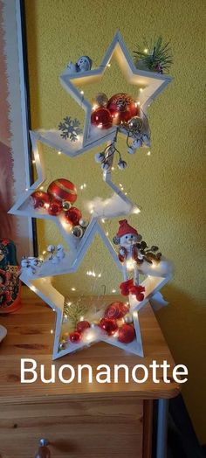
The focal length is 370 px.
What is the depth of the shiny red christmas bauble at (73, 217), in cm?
81.3
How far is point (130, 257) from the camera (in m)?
0.82
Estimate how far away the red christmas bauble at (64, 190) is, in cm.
80.4
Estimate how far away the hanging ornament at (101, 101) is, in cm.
76.8
